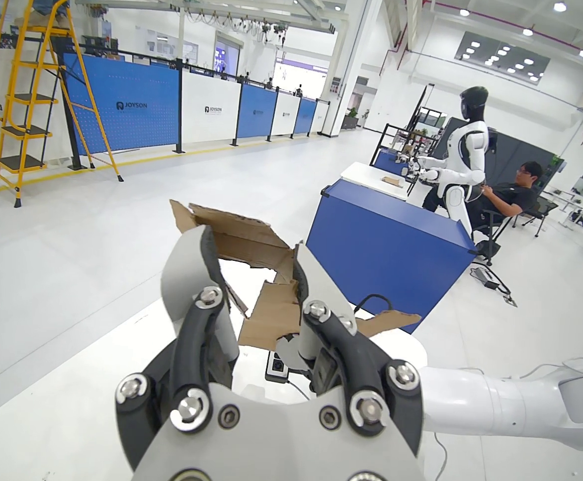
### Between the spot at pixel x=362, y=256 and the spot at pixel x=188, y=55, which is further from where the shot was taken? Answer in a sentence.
That's the spot at pixel x=188, y=55.

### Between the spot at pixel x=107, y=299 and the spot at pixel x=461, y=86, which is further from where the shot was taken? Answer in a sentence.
That's the spot at pixel x=461, y=86.

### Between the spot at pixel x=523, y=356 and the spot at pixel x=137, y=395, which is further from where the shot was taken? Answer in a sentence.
That's the spot at pixel x=523, y=356.

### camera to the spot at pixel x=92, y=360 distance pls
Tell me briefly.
36.7 cm, roughly.

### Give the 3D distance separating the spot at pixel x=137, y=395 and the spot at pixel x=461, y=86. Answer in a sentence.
It's about 820.9 cm.

